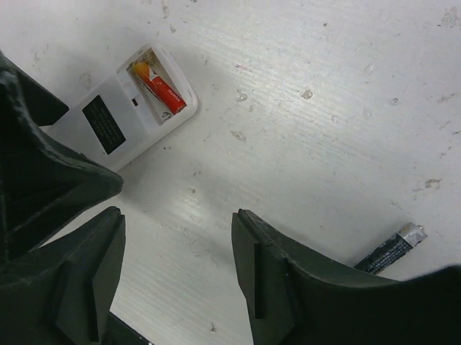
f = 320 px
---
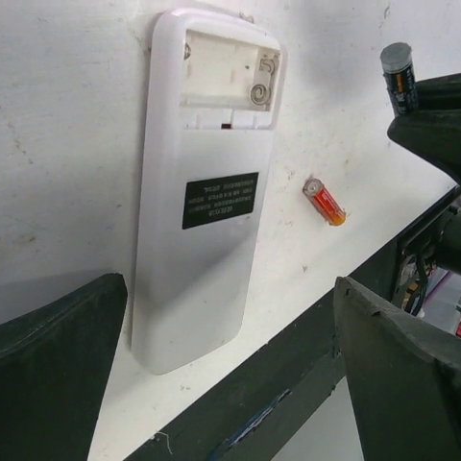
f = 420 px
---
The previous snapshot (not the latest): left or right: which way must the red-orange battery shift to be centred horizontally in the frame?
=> right
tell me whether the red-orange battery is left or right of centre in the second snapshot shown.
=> right
